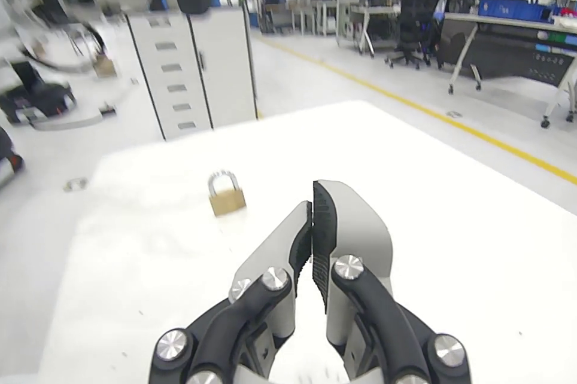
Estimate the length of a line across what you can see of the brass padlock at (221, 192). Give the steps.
True span ≈ 4.1 cm
Opposite edges: (209, 197), (239, 187)
Apparent span = √((239 - 209)² + (197 - 187)²) = 32 px
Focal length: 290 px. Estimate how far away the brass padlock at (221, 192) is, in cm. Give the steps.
Depth = focal length · true span / apparent span = 290 · 4.1 / 32 = 37.2 cm
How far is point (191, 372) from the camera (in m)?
0.062
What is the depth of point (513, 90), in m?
2.878
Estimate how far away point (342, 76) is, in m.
3.632
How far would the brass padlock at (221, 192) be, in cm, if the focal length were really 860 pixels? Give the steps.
Depth = focal length · true span / apparent span = 860 · 4.1 / 32 = 110.2 cm
